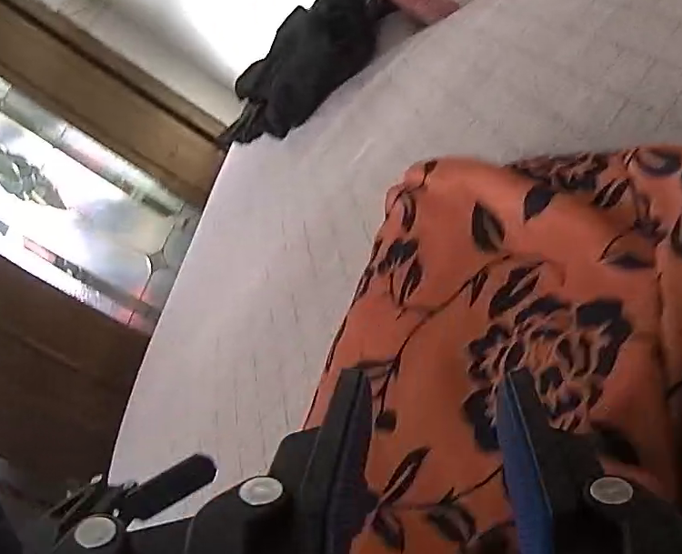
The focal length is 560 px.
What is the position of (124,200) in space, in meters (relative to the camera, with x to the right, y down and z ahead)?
(-0.497, -0.163, 1.197)

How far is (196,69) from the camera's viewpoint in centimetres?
128.8

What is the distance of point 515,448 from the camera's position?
0.098m

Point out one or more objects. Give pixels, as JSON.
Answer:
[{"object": "garment", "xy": [560, 323]}]

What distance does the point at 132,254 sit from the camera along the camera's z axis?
120.5cm

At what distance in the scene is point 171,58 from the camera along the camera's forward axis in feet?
4.111

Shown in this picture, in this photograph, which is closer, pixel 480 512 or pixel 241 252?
pixel 480 512

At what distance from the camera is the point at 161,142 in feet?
4.024

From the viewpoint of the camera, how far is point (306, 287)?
52.6 cm

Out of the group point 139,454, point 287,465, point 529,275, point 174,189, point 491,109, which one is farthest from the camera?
point 174,189

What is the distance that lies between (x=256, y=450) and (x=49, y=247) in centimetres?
88.9

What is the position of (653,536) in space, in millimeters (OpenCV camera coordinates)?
(42, 38, 63)

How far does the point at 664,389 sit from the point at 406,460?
118mm

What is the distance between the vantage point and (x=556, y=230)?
0.227 meters

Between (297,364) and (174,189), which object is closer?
(297,364)

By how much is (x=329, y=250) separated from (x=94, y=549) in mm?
460

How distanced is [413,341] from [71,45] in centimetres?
120.4

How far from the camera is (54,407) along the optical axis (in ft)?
3.563
